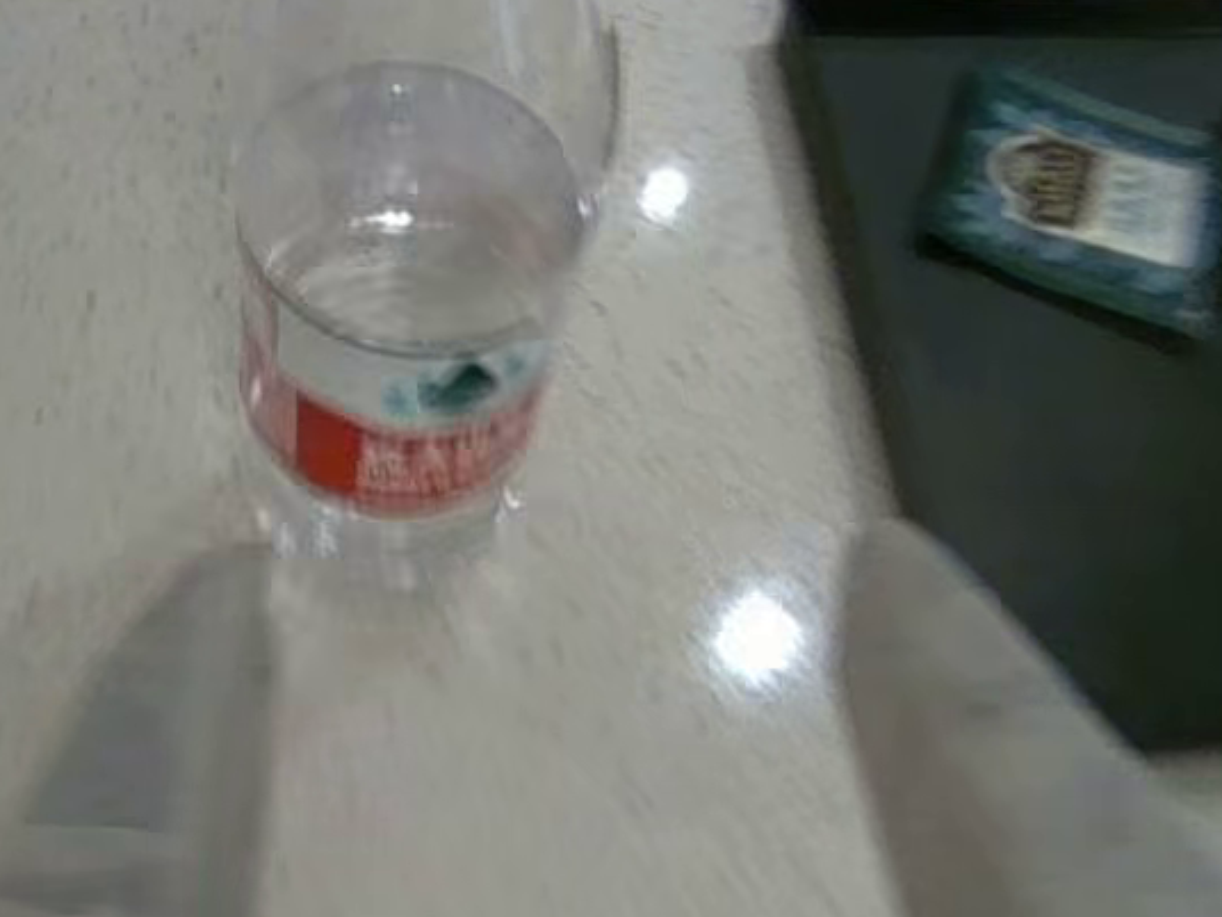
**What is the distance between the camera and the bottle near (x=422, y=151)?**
25.6 cm

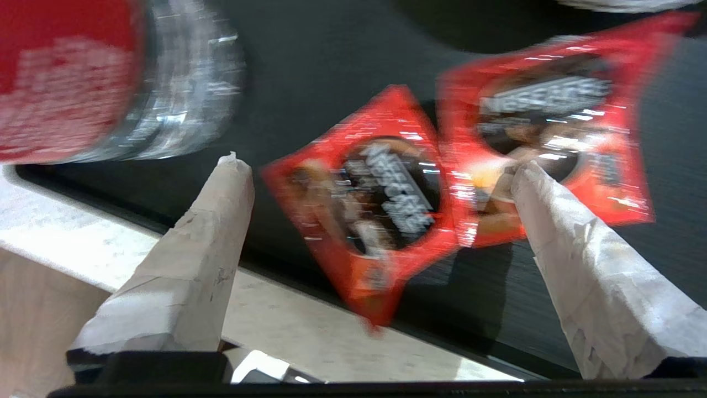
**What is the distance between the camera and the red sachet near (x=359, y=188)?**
12.8 cm

